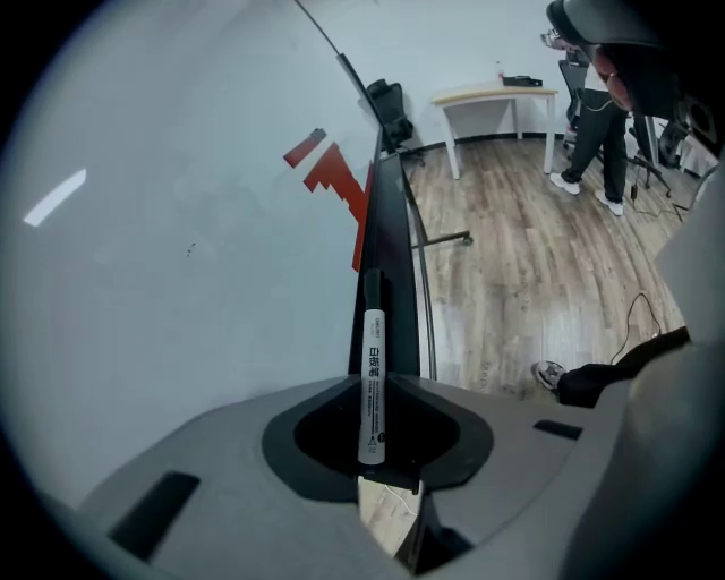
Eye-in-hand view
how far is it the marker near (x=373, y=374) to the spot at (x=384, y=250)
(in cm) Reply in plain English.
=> The vector from the marker near (x=373, y=374) to the spot at (x=384, y=250) has a length of 11.3 cm.
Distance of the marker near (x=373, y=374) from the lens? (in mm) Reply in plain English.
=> The marker near (x=373, y=374) lies at roughly 101 mm from the camera.
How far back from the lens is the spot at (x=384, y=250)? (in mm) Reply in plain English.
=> The camera sees the spot at (x=384, y=250) at a depth of 166 mm.
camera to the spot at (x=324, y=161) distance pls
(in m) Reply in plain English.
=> In camera coordinates, the spot at (x=324, y=161) has a depth of 0.135 m.
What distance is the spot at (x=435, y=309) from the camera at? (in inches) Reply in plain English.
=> In this image, the depth of the spot at (x=435, y=309) is roughly 39.5 in.
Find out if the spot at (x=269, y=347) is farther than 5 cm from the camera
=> yes
